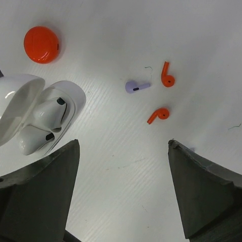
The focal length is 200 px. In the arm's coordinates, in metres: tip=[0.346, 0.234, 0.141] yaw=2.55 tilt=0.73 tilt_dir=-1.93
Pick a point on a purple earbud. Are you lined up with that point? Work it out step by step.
Purple earbud: at (136, 87)
Going straight down, the gripper lands at: (142, 117)
Error right in the image ≈ -0.008 m
Error up in the image ≈ 0.041 m
Image right, in the arm's axes = (cos(yaw), sin(yaw)) = (cos(2.55), sin(2.55)) = (-0.830, 0.558)
Image up, in the arm's axes = (-sin(yaw), cos(yaw)) = (-0.558, -0.830)
Move = error right * image right + error up * image up = -0.008 * (-0.830, 0.558) + 0.041 * (-0.558, -0.830) = (-0.016, -0.038) m
Goal = tip + move = (0.346, 0.234) + (-0.016, -0.038) = (0.330, 0.196) m
Distance to move = sqrt((-0.016)^2 + (-0.038)^2) = 0.041 m
Lined up (within 0.02 m)? 0.041 >= 0.02, so no
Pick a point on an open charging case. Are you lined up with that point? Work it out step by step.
Open charging case: at (12, 100)
Going straight down, the gripper lands at: (142, 117)
Error right in the image ≈ -0.034 m
Error up in the image ≈ 0.038 m
Image right, in the arm's axes = (cos(yaw), sin(yaw)) = (cos(2.55), sin(2.55)) = (-0.830, 0.558)
Image up, in the arm's axes = (-sin(yaw), cos(yaw)) = (-0.558, -0.830)
Move = error right * image right + error up * image up = -0.034 * (-0.830, 0.558) + 0.038 * (-0.558, -0.830) = (0.007, -0.051) m
Goal = tip + move = (0.346, 0.234) + (0.007, -0.051) = (0.353, 0.183) m
Distance to move = sqrt(0.007^2 + (-0.051)^2) = 0.051 m
Lined up (within 0.02 m)? 0.051 >= 0.02, so no
